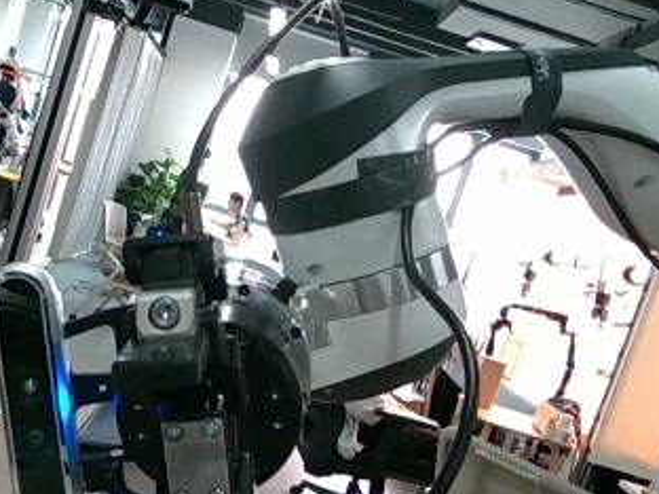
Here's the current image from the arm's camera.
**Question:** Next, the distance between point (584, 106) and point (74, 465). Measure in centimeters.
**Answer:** Around 37 centimeters.

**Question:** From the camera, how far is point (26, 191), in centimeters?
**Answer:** 134 centimeters, roughly.

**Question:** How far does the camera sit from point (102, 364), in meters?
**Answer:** It's 0.34 meters away.

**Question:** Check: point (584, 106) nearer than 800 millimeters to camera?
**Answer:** Yes.

